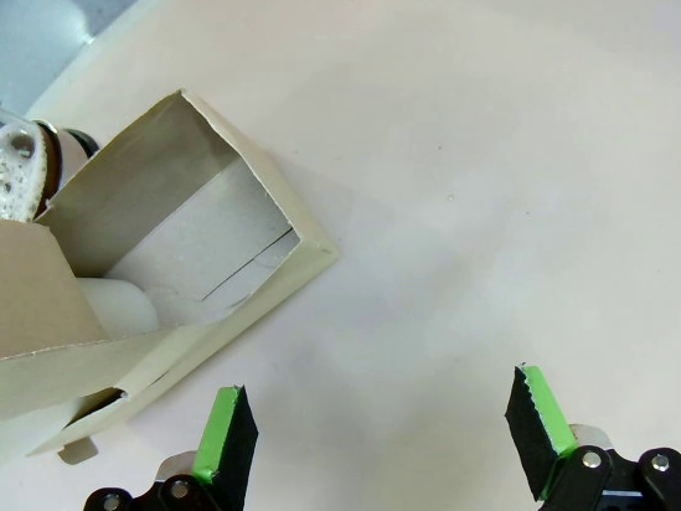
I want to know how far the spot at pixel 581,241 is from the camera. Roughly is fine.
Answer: 222mm from the camera.
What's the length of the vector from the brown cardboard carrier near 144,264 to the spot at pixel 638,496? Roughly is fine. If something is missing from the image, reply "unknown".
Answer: I'd say 274mm.
